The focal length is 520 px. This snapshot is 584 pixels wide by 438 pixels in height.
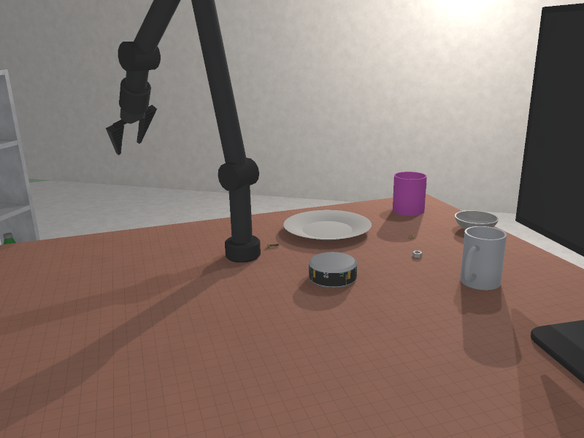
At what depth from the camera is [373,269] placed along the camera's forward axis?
0.966 m

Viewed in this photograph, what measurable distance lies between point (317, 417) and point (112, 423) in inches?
9.14

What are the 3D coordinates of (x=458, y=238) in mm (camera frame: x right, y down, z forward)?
(351, 41, 1103)

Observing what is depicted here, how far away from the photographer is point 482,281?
0.873 meters

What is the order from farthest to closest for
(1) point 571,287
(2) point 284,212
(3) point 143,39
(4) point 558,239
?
(2) point 284,212 → (3) point 143,39 → (1) point 571,287 → (4) point 558,239

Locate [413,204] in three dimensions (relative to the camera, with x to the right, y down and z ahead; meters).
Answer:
(0.289, -0.036, 1.239)

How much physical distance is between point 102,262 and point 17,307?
0.195 metres

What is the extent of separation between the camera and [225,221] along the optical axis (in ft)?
4.055

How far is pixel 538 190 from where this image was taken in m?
0.807

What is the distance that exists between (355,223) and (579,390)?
2.042 ft

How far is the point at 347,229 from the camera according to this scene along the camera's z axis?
45.49 inches

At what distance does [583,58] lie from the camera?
27.35 inches

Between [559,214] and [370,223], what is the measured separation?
44.2 centimetres

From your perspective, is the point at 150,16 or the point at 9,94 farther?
the point at 9,94

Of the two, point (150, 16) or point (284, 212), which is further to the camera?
point (284, 212)

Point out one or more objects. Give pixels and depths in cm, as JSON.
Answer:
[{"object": "mug", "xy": [482, 258], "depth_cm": 86.0}, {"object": "plate", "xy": [327, 225], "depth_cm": 118.5}, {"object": "bowl", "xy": [476, 219], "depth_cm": 117.7}]

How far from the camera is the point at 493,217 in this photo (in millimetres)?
1149

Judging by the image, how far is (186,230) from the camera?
1.184 metres
